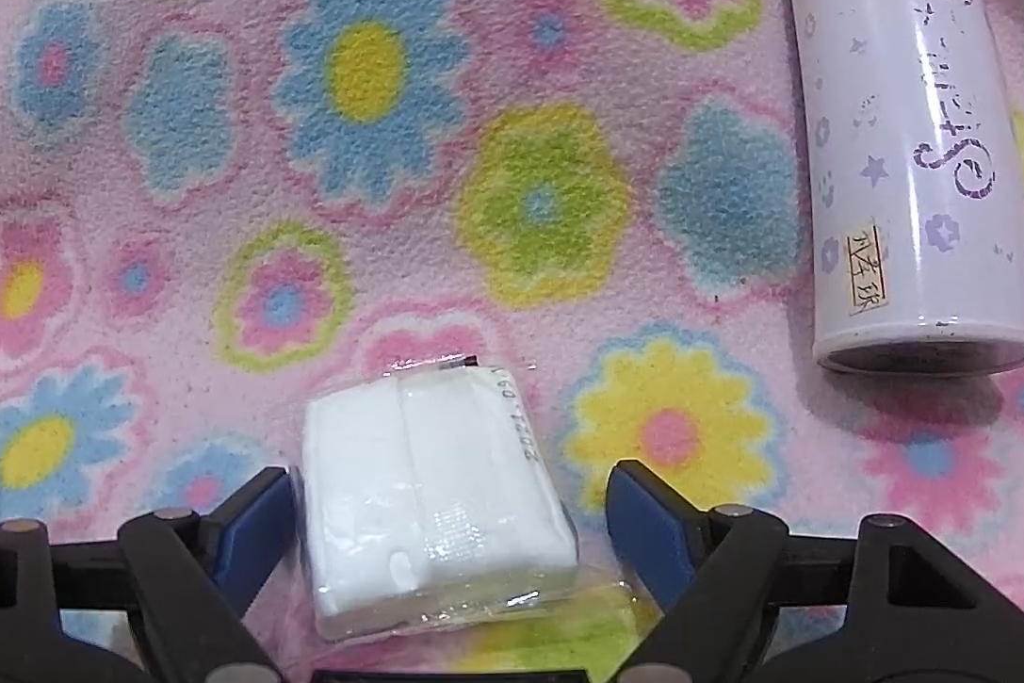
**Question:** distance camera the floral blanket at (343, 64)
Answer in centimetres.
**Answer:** Around 20.6cm

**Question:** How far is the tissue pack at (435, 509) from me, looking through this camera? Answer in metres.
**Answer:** Around 0.118m

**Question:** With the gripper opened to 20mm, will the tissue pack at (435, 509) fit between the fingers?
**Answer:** No

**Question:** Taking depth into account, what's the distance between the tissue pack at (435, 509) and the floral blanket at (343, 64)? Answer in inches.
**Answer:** Around 5.7in

